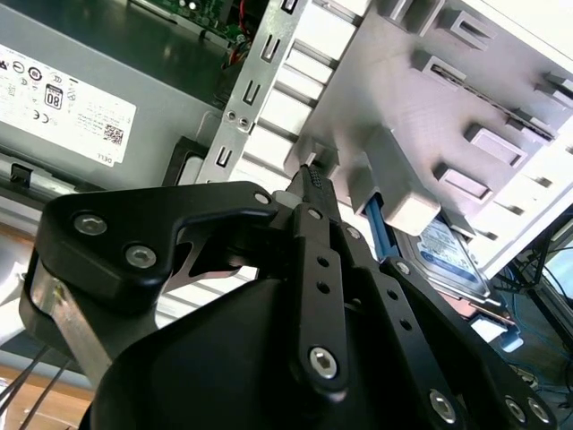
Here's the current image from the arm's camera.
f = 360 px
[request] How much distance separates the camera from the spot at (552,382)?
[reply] 76.4 in
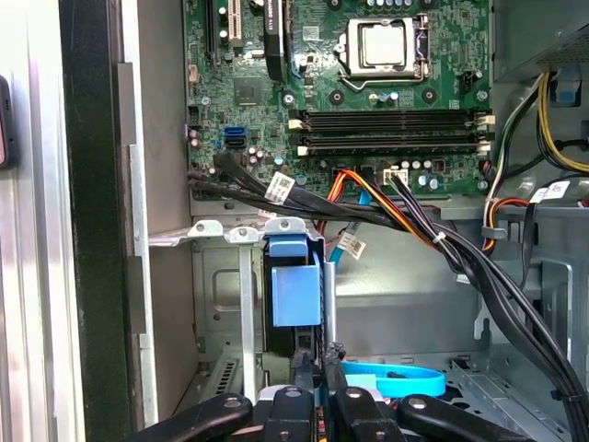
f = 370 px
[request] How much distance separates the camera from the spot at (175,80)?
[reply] 10.5 in
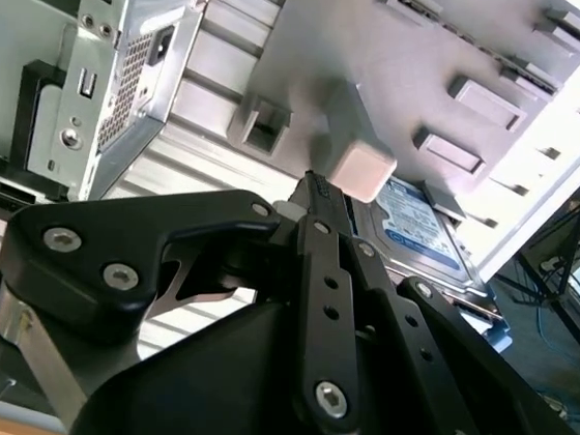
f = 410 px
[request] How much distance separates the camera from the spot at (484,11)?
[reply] 11.5 in
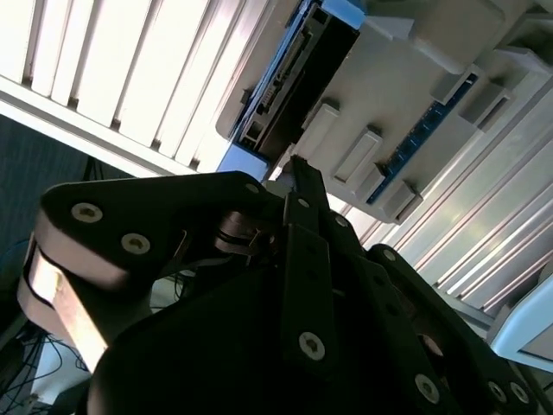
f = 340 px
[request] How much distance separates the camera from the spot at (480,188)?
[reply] 13.5 in
